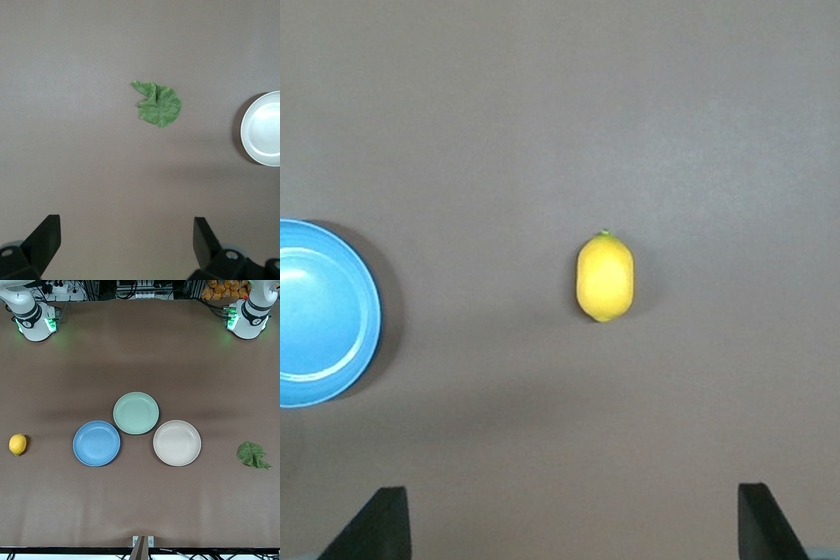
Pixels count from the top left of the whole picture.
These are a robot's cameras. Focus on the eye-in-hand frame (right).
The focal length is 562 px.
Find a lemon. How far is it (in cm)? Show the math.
Position in the image: (604, 277)
Endpoints: (605, 230), (605, 322)
Size in pixels = 322 − 230 = 92 px
True size ≈ 9.3 cm
Depth = focal length × true size ÷ size in pixels = 562 × 9.3 ÷ 92 = 56.8 cm
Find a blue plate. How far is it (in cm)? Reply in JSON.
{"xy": [285, 311], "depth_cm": 59.2}
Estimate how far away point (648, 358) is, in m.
0.615
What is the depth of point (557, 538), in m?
0.630
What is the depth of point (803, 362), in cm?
61.8
